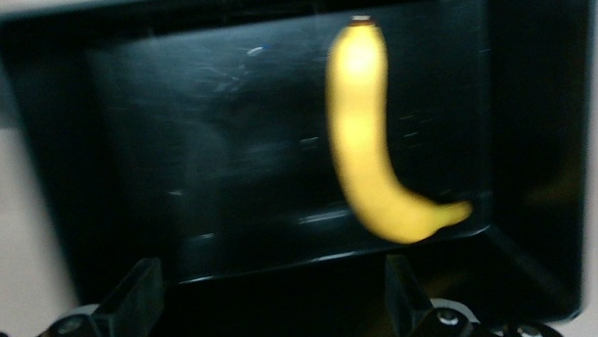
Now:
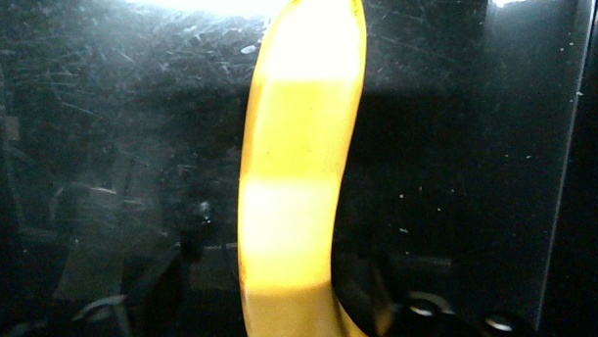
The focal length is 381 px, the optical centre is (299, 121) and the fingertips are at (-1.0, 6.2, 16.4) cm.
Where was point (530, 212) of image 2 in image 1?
[471, 114]
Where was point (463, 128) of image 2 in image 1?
[430, 78]
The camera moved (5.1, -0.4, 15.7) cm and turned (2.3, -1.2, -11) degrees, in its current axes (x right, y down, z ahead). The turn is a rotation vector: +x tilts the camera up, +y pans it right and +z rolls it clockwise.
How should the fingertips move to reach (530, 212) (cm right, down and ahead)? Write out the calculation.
In image 1: (471, 114)
Lens distortion: small
Without the rotation = (471, 114) rotated by (-2.3, 1.2, 11) degrees = (478, 163)
Disparity in x = 478 - 530 = -52 px
Pixels from centre = 478 - 299 = 179 px
Depth = (focal length * move right - pixels from centre * move ahead) / disparity = (381 * 5.1 - 179 * 15.7) / (-52) = (1943.1 - 2810.3) / (-52) = -867.2 / (-52) = 16.7 cm
Right of the camera ~ 10.3 cm
Down from the camera ~ 4.0 cm
Offset = (right, down, depth) - fingertips = (10.3, 4.0, 16.7) - (-1.0, 6.2, 16.4) = (11.3, -2.2, 0.3) cm
Would closing now pinch that exact spot? no
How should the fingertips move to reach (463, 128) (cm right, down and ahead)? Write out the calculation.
In image 1: (430, 78)
Lens distortion: small
Without the rotation = (430, 78) rotated by (-2.3, 1.2, 11) degrees = (443, 120)
Disparity in x = 443 - 463 = -20 px
Pixels from centre = 443 - 299 = 144 px
Depth = (focal length * move right - pixels from centre * move ahead) / disparity = (381 * 5.1 - 144 * 15.7) / (-20) = (1943.1 - 2260.8) / (-20) = -317.7 / (-20) = 15.9 cm
Right of the camera = (x - centre x) * depth / focal length = (463 - 299) * 15.9 / 381 = 6.8 cm
Down from the camera = (y - centre y) * depth / focal length = (128 - 121) * 15.9 / 381 = 0.3 cm
Offset = (right, down, depth) - fingertips = (6.8, 0.3, 15.9) - (-1.0, 6.2, 16.4) = (7.8, -5.9, -0.5) cm
Would closing now pinch that exact spot? no
